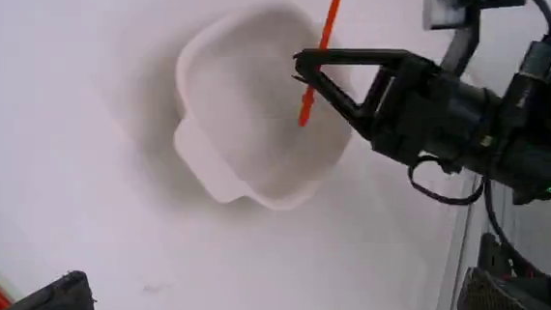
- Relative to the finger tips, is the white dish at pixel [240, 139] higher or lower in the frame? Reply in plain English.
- The white dish at pixel [240, 139] is higher in the frame.
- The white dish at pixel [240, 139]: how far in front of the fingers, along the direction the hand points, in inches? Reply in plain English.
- Along where the gripper points, the separation between its tips and the white dish at pixel [240, 139] is 8.5 in.
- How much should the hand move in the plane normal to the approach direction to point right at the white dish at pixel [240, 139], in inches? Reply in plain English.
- Aligning the claw with the white dish at pixel [240, 139] in the tool frame takes 1.2 in to the left and 2.1 in down.
